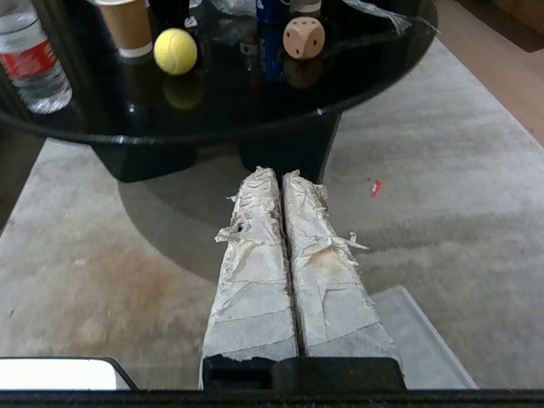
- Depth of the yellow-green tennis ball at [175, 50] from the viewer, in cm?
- roughly 54.4cm
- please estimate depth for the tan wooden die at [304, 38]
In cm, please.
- roughly 57.6cm
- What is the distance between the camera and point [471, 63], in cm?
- roughly 144.0cm
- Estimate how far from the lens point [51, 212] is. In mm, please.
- roughly 968mm
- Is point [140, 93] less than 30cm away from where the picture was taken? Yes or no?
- no
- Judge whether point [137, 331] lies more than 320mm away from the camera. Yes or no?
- yes
